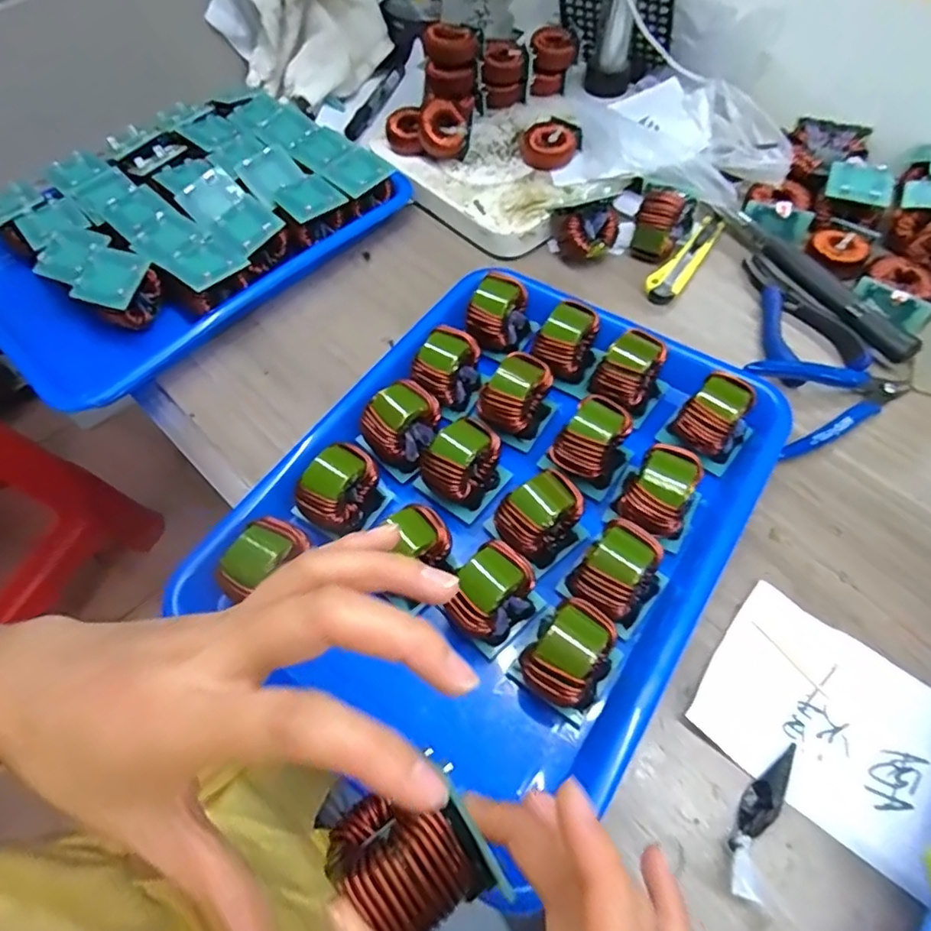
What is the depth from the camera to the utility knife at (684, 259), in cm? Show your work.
Edge pixels: (722, 219), (649, 300)
Real size across the line of sight ~ 8.9 cm
Size in the image = sqrt((722 - 649)**2 + (300 - 219)**2) = 109 px
Focal length ~ 580 px
Distance = focal length * real size / size in the image = 580 * 8.9 / 109 = 47.4 cm
